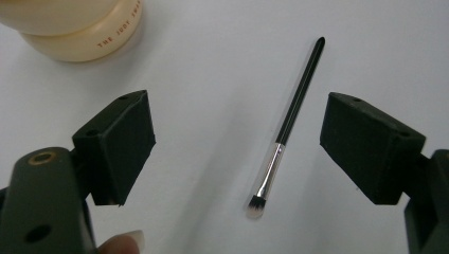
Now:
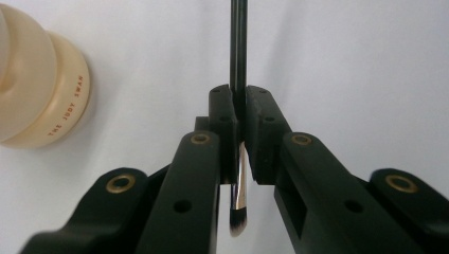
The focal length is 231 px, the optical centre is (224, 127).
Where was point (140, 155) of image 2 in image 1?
[185, 82]
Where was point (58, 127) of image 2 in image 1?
[109, 40]
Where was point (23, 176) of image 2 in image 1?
[49, 90]
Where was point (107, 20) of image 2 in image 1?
out of view
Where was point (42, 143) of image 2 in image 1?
[86, 54]
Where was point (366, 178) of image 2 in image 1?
hidden
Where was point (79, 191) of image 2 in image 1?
hidden
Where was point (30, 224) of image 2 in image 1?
[49, 138]
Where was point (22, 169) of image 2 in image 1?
[49, 84]
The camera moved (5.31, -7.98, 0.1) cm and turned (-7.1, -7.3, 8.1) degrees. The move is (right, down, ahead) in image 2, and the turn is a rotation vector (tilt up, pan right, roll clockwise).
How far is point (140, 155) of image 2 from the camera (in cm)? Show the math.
Same point in image 1: (185, 82)
Lens distortion: small
With the camera's turn undone = (185, 82) rotated by (7.1, 7.3, -8.1) degrees = (206, 56)
Shift in y = 56 - 155 = -99 px
Pixels from centre = 56 - 127 = -71 px
Depth = (focal length * move down - pixels from centre * move ahead) / shift = (231 * (-7.98) - (-71) * 0.1) / (-99) = (-1843.38 - (-7.1)) / (-99) = -1836.28 / (-99) = 18.5 cm
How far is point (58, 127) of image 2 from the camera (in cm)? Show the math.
Same point in image 1: (109, 40)
Lens distortion: small
With the camera's turn undone = (109, 40) rotated by (7.1, 7.3, -8.1) degrees = (126, 27)
Shift in y = 27 - 127 = -100 px
Pixels from centre = 27 - 127 = -100 px
Depth = (focal length * move down - pixels from centre * move ahead) / shift = (231 * (-7.98) - (-100) * 0.1) / (-100) = (-1843.38 - (-10)) / (-100) = -1833.38 / (-100) = 18.3 cm
